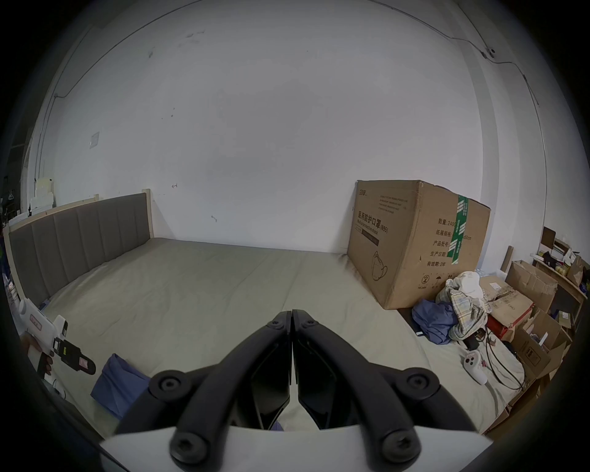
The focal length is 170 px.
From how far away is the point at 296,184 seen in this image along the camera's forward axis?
1066 millimetres

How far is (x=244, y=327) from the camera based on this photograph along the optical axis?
47.0cm

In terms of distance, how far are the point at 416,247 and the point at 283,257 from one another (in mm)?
700

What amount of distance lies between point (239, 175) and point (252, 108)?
46.4cm

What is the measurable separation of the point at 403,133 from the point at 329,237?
935 mm

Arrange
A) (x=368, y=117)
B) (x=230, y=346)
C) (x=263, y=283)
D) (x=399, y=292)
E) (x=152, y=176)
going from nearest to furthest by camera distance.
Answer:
1. (x=230, y=346)
2. (x=399, y=292)
3. (x=263, y=283)
4. (x=368, y=117)
5. (x=152, y=176)

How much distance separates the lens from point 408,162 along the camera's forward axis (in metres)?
1.005

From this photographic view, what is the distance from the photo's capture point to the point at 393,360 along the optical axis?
0.362 meters

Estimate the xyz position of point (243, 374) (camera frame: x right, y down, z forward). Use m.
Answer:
(-0.019, 0.050, 0.049)

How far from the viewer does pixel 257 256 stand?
99.6cm

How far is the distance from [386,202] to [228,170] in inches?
36.97

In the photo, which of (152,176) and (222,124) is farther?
(152,176)

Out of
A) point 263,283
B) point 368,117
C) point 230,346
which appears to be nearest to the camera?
point 230,346

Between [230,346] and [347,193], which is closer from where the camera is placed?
[230,346]

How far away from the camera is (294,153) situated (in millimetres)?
1009

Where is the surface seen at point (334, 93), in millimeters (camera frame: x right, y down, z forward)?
(257, -941, 881)

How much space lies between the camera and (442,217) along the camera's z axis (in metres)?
0.487

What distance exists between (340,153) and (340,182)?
187 millimetres

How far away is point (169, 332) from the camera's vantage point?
1.238ft

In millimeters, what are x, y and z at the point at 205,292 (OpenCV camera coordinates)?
(-351, 219, 606)

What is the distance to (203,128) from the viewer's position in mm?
934

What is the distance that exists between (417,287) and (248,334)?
0.639 m
